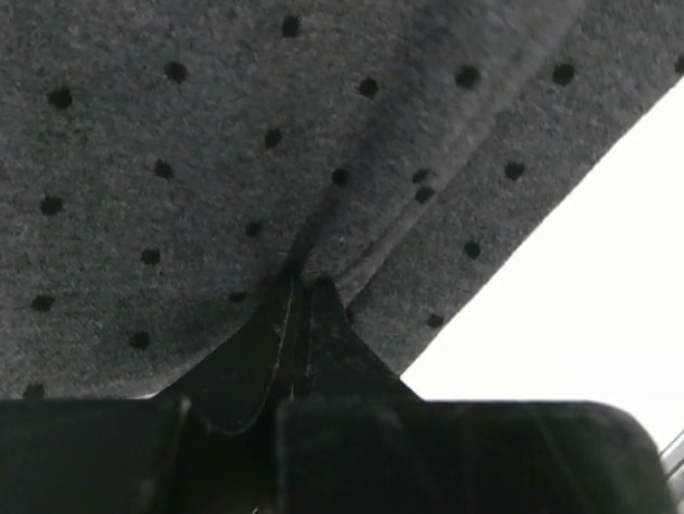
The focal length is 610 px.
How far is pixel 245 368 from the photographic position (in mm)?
89

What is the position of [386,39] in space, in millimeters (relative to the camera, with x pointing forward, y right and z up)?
(110, 8, 40)

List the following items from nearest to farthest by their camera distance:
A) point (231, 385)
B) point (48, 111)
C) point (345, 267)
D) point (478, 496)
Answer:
point (478, 496)
point (231, 385)
point (48, 111)
point (345, 267)

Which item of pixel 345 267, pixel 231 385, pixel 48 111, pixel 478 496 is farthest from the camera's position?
pixel 345 267

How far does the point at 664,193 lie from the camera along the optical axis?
154mm

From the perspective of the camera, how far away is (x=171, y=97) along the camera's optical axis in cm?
10.8

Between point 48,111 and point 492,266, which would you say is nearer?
point 48,111

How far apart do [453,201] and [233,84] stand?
0.053m

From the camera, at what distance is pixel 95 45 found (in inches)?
3.95

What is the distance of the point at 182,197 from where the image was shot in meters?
0.120

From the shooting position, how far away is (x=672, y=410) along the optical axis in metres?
0.211

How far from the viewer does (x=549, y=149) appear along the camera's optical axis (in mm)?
126

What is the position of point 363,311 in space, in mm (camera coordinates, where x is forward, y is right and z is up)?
(145, 5, -13)

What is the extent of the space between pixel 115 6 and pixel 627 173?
12.1cm

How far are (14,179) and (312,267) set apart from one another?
6.2 centimetres

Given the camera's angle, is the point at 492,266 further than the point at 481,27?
Yes

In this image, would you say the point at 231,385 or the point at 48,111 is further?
the point at 48,111

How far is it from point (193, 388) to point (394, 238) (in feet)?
0.206

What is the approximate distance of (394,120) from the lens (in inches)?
4.67

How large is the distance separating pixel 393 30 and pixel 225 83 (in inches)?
1.27

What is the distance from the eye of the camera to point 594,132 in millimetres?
125

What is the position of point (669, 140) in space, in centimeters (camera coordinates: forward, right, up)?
(14.4, 7.8, 2.8)

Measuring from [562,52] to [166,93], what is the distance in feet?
0.246
